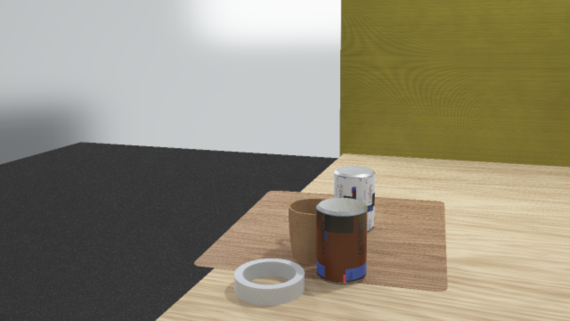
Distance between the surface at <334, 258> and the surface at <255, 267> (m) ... 0.119m
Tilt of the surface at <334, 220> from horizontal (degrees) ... 90°
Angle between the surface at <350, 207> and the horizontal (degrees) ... 1°
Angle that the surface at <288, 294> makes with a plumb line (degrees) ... 0°
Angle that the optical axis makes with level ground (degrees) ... 13°
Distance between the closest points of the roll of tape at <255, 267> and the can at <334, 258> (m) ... 0.027m
